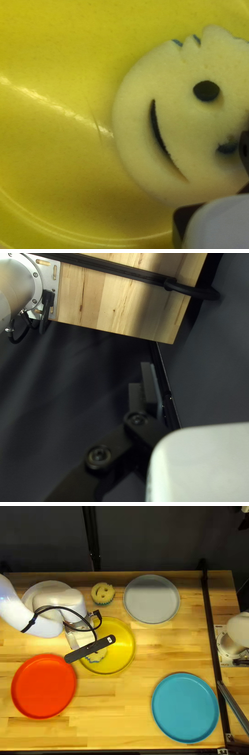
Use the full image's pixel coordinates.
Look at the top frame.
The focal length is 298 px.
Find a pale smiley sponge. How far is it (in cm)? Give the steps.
Position in the image: (185, 120)
Opposite edges: (151, 195), (234, 36)
Span in pixels = √((234 - 151)² + (195 - 36)²) = 179 px
Physical span ≈ 10.2 cm
Distance = focal length × physical span / span in pixels = 298 × 10.2 / 179 = 17.0 cm
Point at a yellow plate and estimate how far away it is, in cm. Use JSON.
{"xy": [28, 142], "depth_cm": 20.7}
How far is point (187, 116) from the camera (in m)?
0.17
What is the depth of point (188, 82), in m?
0.16
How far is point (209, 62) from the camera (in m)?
0.15
